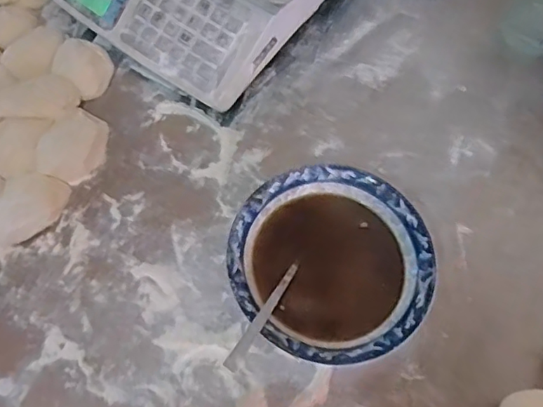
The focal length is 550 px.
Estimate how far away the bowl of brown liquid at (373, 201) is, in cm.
50.0
